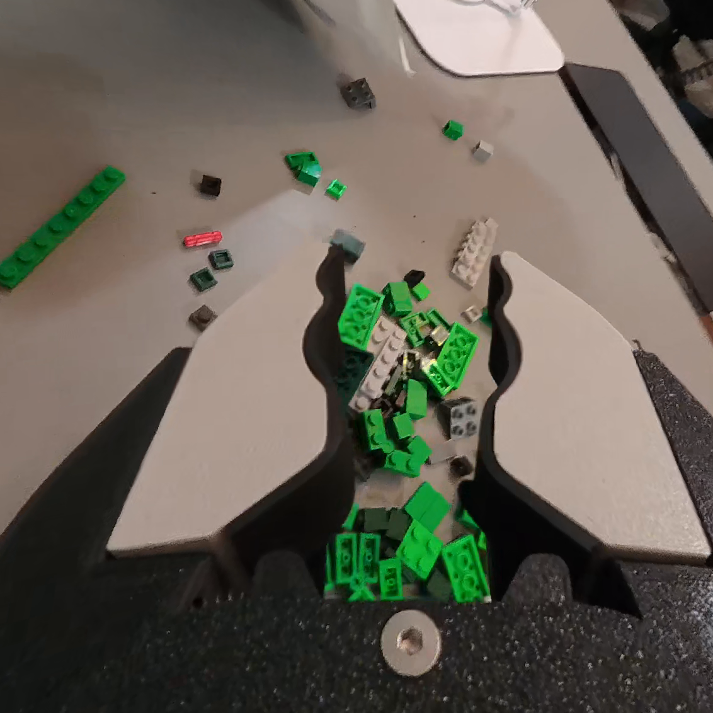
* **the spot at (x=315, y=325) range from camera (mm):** 100
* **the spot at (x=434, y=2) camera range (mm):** 358
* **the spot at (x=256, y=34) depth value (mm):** 281
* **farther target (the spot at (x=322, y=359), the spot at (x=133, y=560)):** spot at (x=322, y=359)
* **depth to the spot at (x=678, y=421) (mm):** 75
